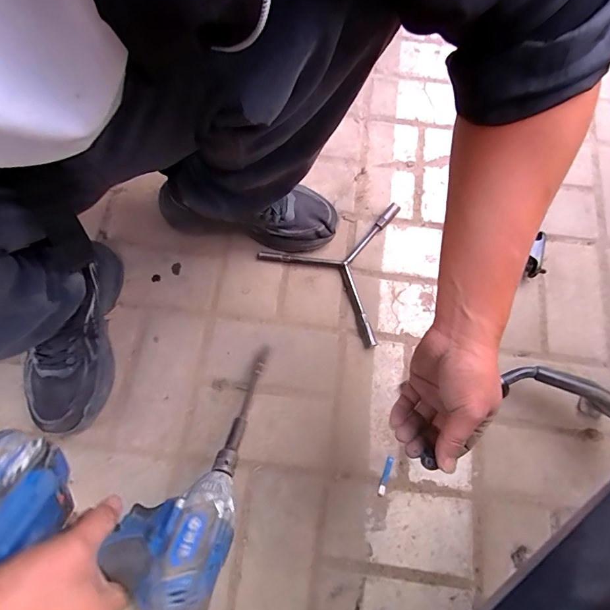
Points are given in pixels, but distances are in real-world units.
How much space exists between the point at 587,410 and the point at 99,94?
24.97 inches

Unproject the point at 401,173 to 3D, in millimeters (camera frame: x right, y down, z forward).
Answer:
(161, -219, 645)

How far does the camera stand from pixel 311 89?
0.242m

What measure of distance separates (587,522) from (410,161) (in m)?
0.547

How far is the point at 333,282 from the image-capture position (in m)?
0.593

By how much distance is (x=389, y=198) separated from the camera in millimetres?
632

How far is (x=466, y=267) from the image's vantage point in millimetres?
300

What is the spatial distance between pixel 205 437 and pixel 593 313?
0.587 m

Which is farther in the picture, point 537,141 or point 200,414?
point 200,414

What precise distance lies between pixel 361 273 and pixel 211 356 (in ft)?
0.846

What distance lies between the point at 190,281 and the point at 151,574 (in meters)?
0.387

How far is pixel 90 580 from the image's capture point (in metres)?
0.288

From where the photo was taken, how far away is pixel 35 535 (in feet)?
1.042

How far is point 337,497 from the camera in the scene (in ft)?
1.633

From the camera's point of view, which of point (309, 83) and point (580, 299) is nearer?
point (309, 83)

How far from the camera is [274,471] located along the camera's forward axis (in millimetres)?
509

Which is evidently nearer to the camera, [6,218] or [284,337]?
[6,218]

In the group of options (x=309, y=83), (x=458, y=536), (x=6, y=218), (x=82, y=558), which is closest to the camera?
(x=309, y=83)

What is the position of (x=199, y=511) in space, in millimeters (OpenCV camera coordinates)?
(-92, 179, 332)

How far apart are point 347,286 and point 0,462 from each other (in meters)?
0.446

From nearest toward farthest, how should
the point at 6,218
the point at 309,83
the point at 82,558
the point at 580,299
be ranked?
1. the point at 309,83
2. the point at 82,558
3. the point at 6,218
4. the point at 580,299

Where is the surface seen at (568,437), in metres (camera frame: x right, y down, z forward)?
(0.357, 0.179, 0.515)

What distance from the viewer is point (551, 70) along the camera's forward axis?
8.88 inches
